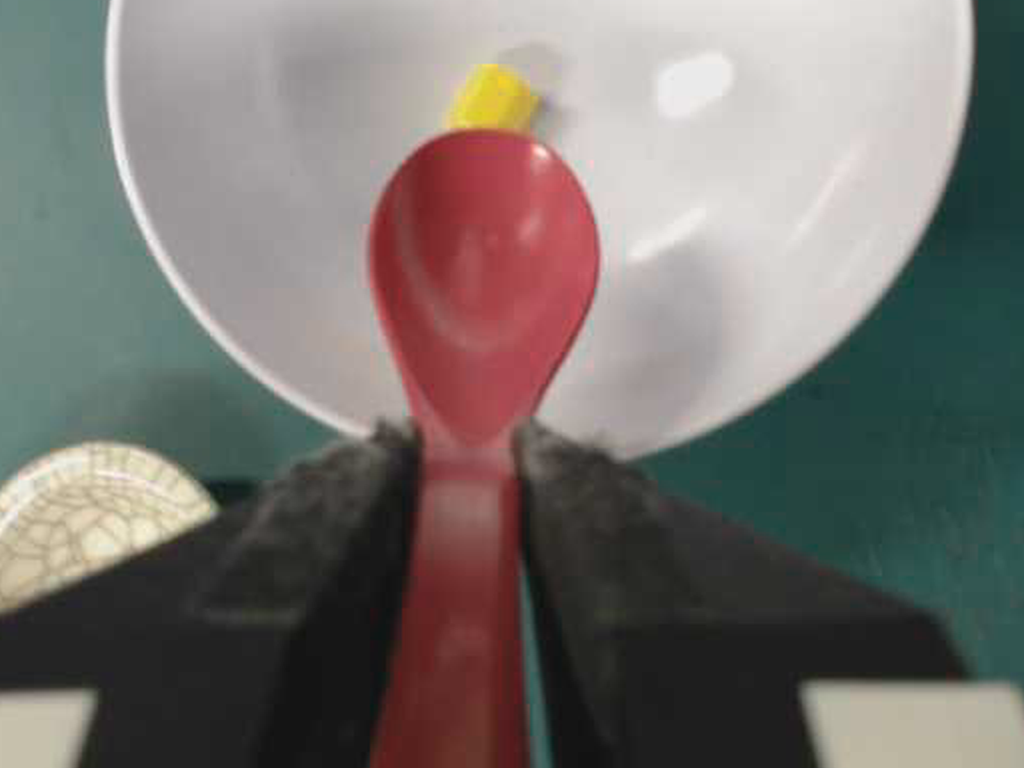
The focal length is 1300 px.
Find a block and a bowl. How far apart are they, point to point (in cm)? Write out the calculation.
Block: pixel (493, 95), depth: about 27.4 cm
Bowl: pixel (801, 145), depth: about 26.0 cm
Gap in the image plane: about 6.3 cm
Depth gap = 27.4 - 26.0 = 1.4 cm
Straight-line distance = sqrt(gap in the image plane^2 + depth gap^2) = sqrt(6.3^2 + 1.4^2) = 6.5 cm
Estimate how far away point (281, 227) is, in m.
0.264
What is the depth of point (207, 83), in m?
0.257
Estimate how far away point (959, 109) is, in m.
0.220
